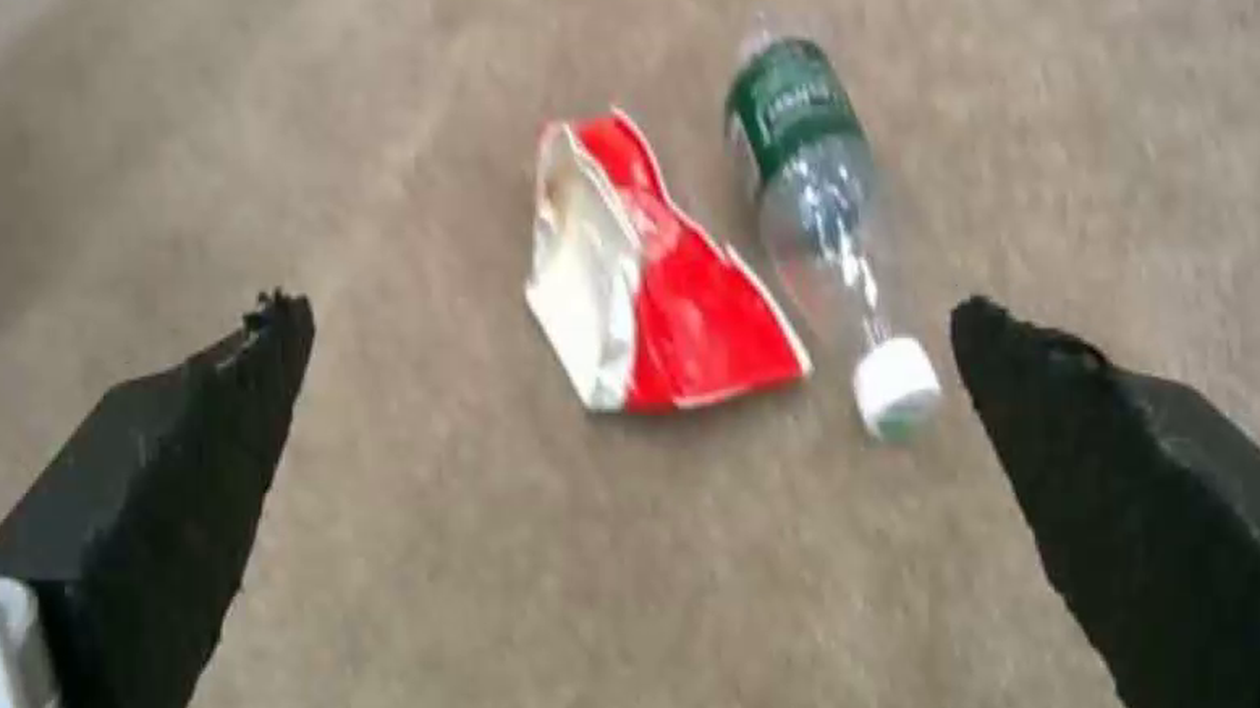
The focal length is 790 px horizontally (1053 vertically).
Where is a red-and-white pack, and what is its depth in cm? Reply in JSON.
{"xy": [659, 319], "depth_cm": 33.9}
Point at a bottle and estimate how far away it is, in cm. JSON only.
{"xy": [793, 128], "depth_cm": 35.0}
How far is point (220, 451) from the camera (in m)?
0.098
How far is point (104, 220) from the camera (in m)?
0.469
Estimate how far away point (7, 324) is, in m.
0.436
